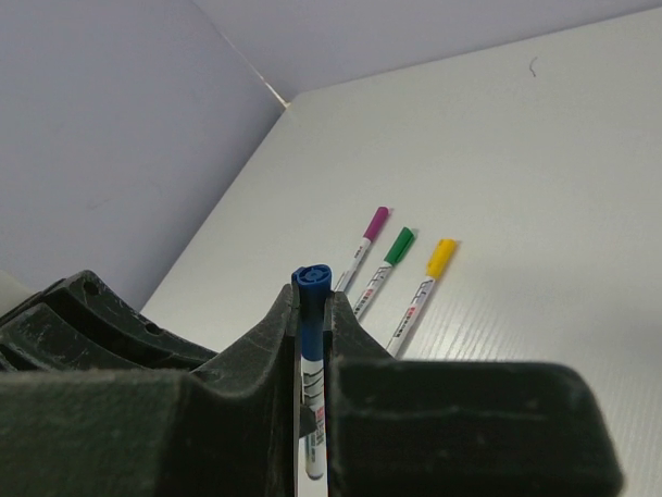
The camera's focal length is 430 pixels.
| the spot at pixel (399, 199) camera depth (cm) | 47.1 |
| the spot at pixel (11, 168) camera depth (cm) | 60.1 |
| the spot at pixel (252, 338) camera depth (cm) | 9.8 |
| the spot at pixel (451, 226) camera depth (cm) | 40.3 |
| the spot at pixel (498, 306) camera depth (cm) | 32.8 |
